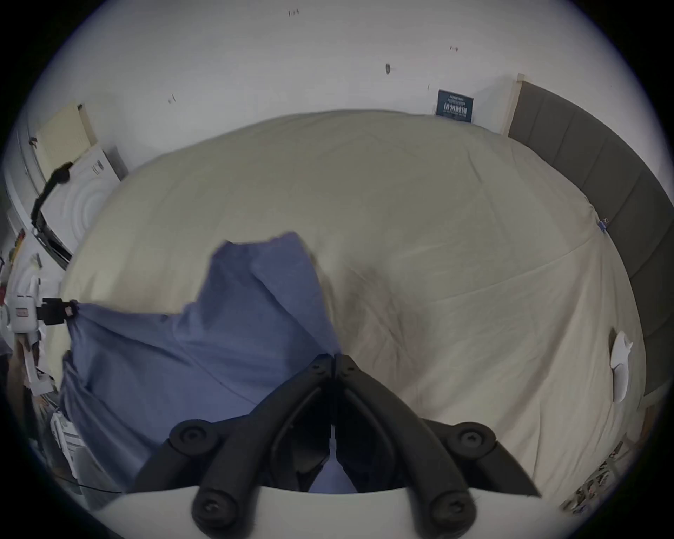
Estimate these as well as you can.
what is distance of the point at [438, 267] to the camera
Answer in m.
0.20 metres

Quick one: depth of the point at [473, 157] (m)?
0.34 metres

When you look at this picture and think about how far things are from the camera, which would you say is nearer, the point at [324, 177] or the point at [375, 402]?
The point at [375, 402]

Is the point at [234, 312] or the point at [252, 123] the nearer one?
The point at [234, 312]

Range to the point at [278, 222] (m)?
0.25 metres

